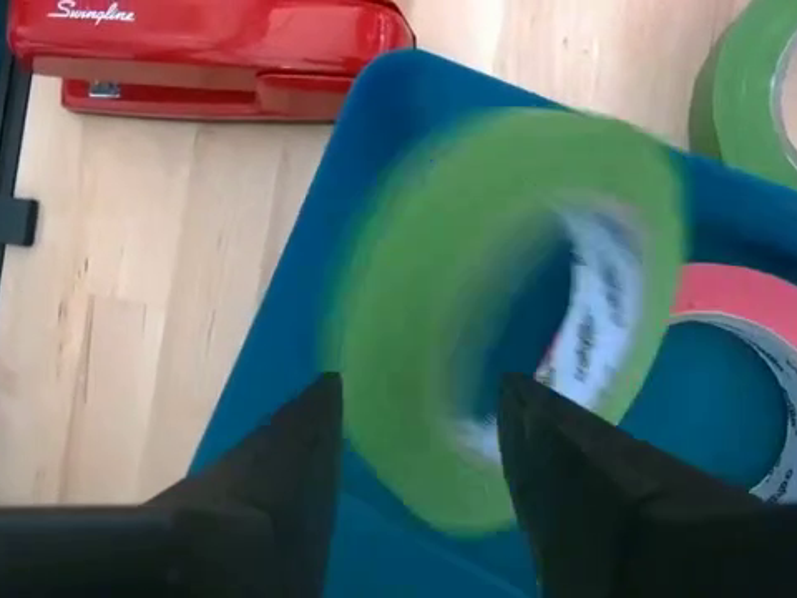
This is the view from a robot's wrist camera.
Euclidean distance, fingertips → the stapler at [168, 58]? Use a full sentence.
The straight-line distance between the gripper tips and the stapler at [168, 58] is 18.9 cm.
